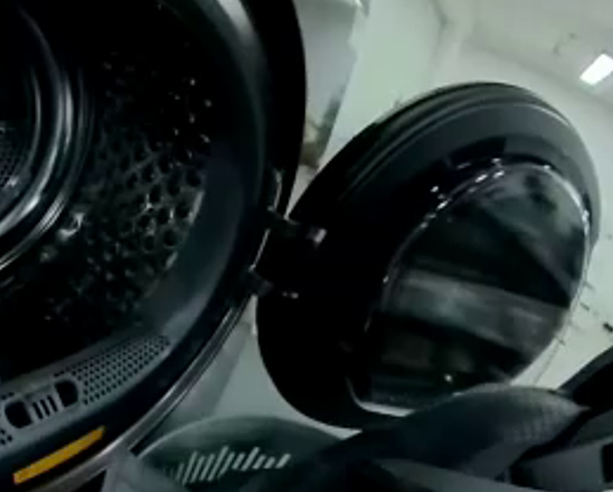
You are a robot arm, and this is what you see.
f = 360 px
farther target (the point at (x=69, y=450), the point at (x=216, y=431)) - the point at (x=216, y=431)
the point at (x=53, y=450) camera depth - 9.0 in
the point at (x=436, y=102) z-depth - 13.3 in
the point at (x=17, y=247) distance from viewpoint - 20.0 in
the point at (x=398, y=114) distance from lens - 13.4 in
